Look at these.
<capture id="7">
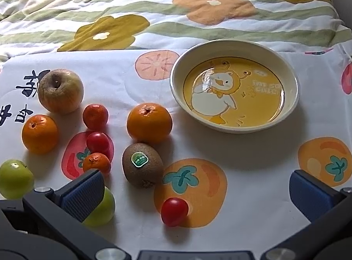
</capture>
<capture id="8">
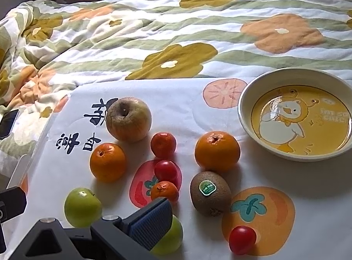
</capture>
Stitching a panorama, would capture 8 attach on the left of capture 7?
yes
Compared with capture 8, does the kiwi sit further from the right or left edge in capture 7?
right
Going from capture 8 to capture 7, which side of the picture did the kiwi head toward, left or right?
left
